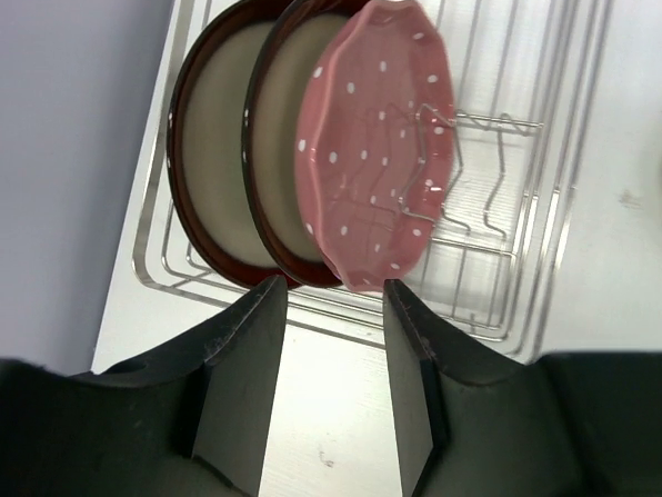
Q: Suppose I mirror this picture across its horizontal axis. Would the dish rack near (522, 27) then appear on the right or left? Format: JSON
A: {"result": "right"}
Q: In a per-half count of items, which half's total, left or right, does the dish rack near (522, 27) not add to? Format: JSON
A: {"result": "left"}
